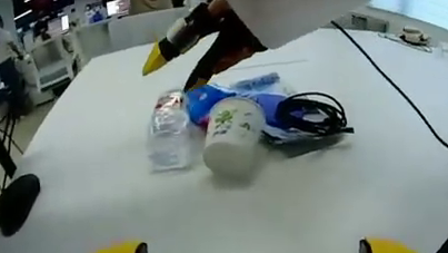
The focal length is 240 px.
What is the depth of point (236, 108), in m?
0.279
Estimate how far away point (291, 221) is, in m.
0.221
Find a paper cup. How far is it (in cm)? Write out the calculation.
Position in the image: (238, 120)
Opposite edges: (206, 132), (258, 140)
Size in pixels = √((258 − 206)² + (140 − 132)²) = 53 px
Physical size ≈ 6.1 cm
Depth = focal length × physical size / size in pixels = 240 × 6.1 / 53 = 27.6 cm
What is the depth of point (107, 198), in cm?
23.5
